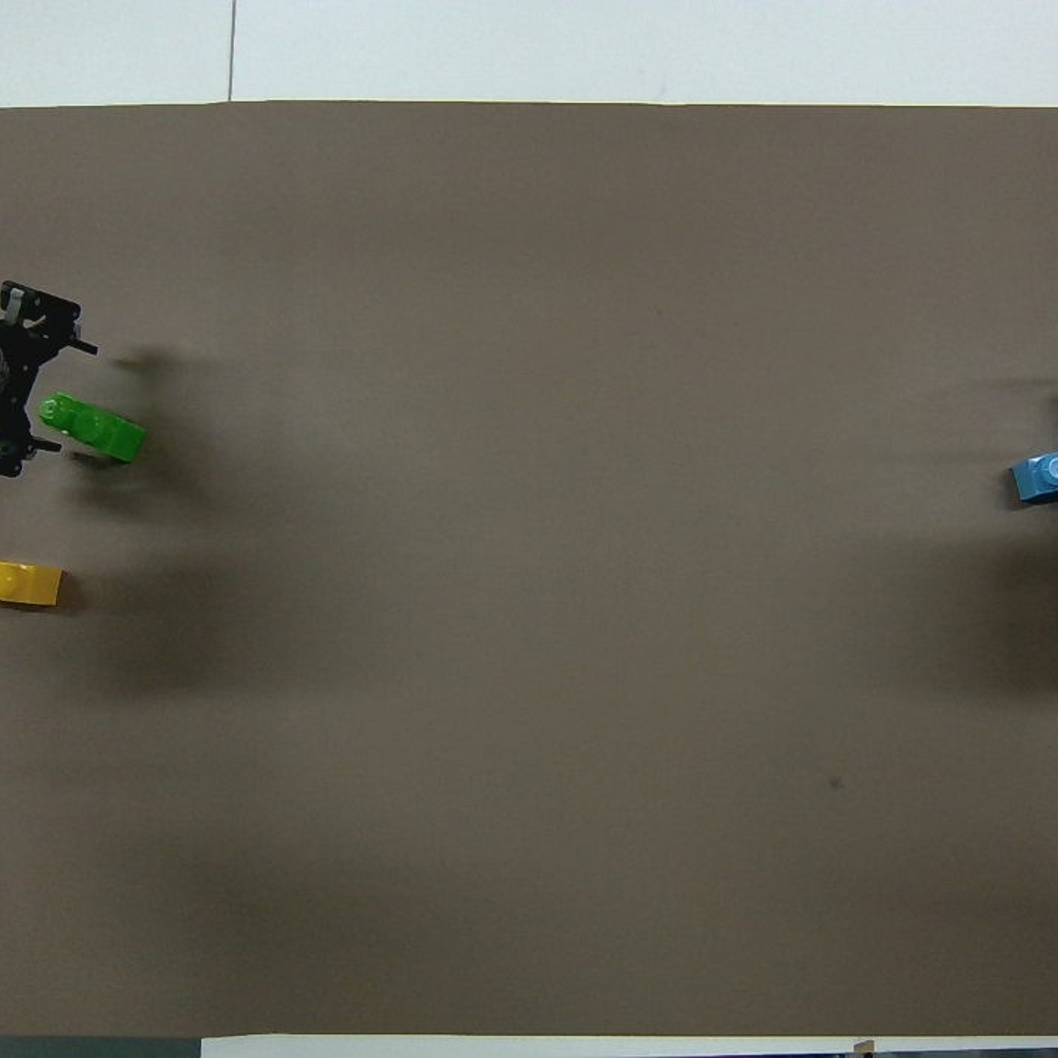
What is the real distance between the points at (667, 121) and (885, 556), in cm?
43.0
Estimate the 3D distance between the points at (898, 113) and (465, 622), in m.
0.587
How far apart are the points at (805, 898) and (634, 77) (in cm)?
72.8
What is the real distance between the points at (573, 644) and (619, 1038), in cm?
31.9
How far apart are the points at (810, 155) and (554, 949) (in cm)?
71.3
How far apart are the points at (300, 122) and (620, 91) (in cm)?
28.6
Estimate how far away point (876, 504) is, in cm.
86.1
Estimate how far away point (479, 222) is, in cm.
89.0
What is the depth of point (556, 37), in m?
0.914
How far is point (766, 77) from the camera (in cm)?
90.7
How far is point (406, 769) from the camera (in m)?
0.837
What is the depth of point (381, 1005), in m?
0.813
